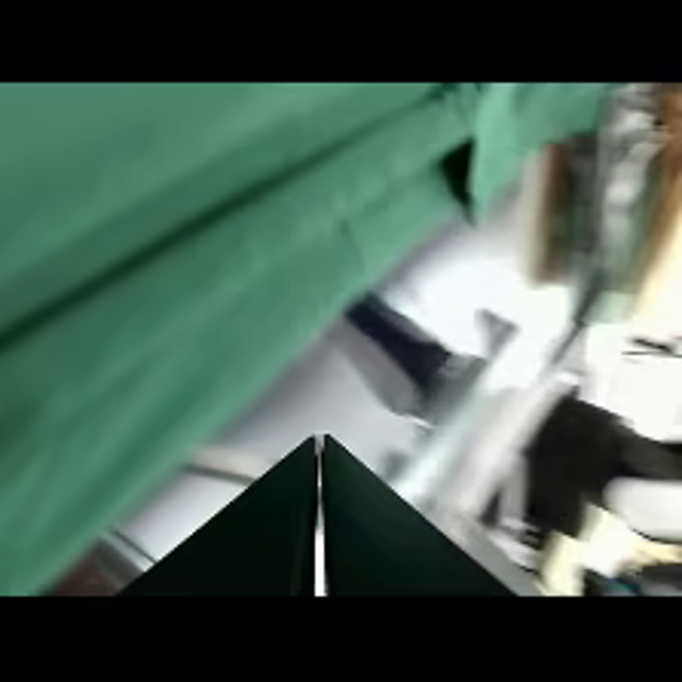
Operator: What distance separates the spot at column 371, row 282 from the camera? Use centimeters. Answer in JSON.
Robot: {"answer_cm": 41.5}
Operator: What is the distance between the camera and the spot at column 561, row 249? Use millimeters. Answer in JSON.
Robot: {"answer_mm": 683}
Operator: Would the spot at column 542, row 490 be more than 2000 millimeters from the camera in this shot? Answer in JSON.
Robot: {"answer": false}
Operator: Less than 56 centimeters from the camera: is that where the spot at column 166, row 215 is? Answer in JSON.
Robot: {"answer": true}
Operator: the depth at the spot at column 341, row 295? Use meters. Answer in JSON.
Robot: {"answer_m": 0.384}
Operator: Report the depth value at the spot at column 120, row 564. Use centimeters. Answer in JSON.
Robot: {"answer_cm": 33.3}
